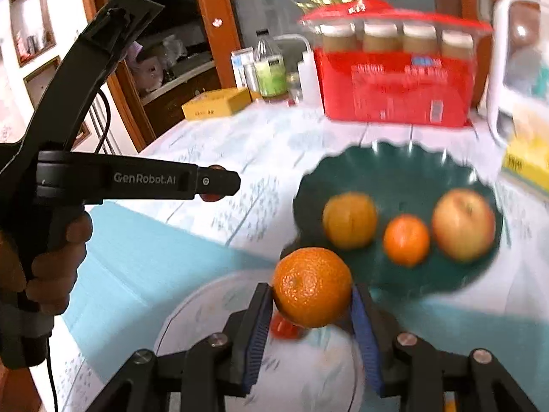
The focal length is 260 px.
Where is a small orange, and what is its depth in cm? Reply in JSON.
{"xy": [311, 281], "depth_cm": 11.7}
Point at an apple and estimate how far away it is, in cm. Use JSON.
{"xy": [462, 223], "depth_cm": 19.8}
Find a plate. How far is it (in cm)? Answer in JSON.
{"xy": [406, 180], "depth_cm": 32.5}
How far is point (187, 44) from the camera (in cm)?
155.9
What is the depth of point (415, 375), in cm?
6.1
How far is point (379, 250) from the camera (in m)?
0.26
